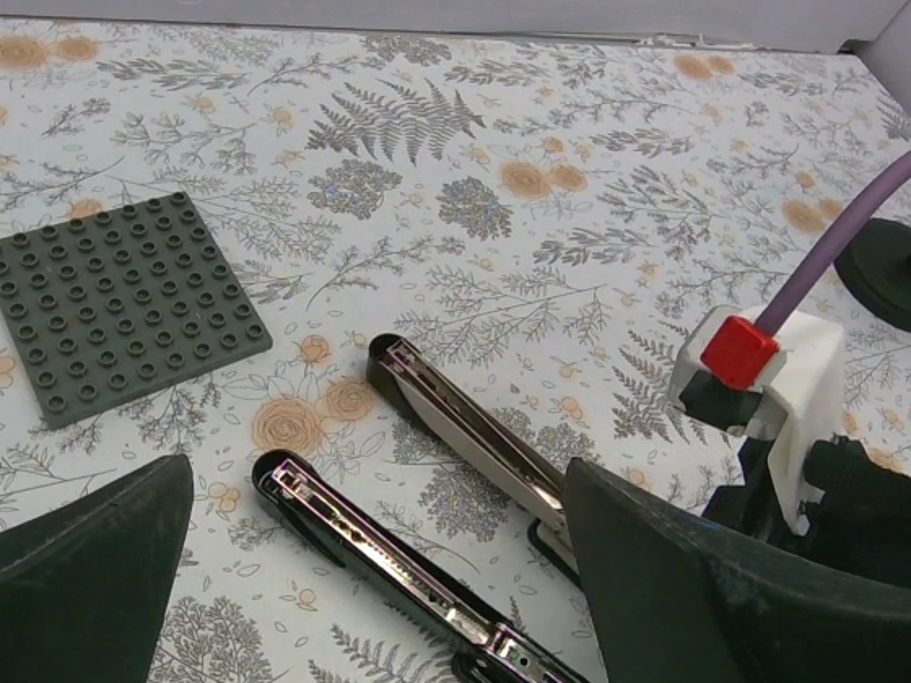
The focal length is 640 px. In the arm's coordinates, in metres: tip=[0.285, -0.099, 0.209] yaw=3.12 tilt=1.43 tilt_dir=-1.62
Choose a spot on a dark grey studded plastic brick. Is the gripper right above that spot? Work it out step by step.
Dark grey studded plastic brick: pixel (124, 301)
Where the gripper would land: (295, 633)
Offset right in the image ≈ -0.113 m
Offset up in the image ≈ 0.174 m
Image right, in the arm's axes = (cos(yaw), sin(yaw)) = (cos(3.12), sin(3.12)) = (-1.000, 0.022)
Image up, in the arm's axes = (-sin(yaw), cos(yaw)) = (-0.022, -1.000)
Move = offset right · image right + offset up · image up = -0.113 · (-1.000, 0.022) + 0.174 · (-0.022, -1.000) = (0.109, -0.176) m
New position = tip + move = (0.285, -0.099) + (0.109, -0.176) = (0.394, -0.275) m
Length of the move = √(0.109² + (-0.176)²) = 0.207 m
Lined up (within 0.02 m)? 0.207 ≥ 0.02, so no
